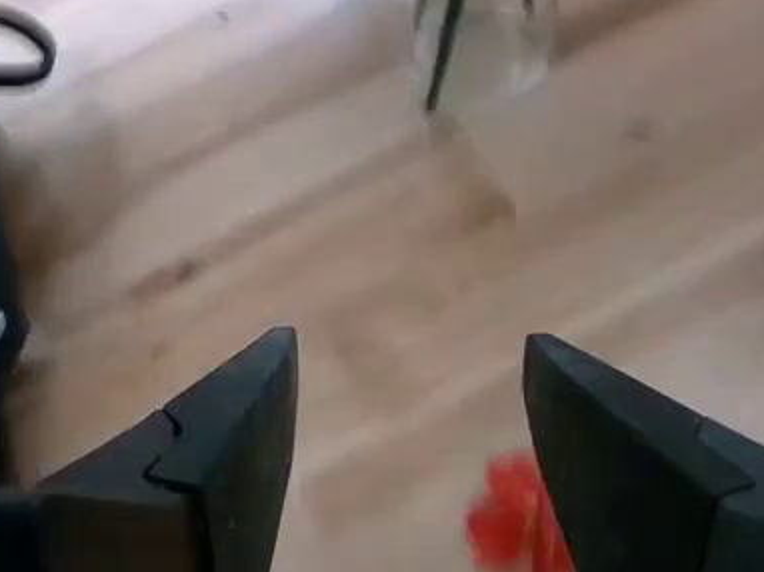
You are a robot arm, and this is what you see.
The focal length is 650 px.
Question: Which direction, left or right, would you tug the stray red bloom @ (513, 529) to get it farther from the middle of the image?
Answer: Right

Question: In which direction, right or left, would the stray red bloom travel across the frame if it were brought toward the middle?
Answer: Left

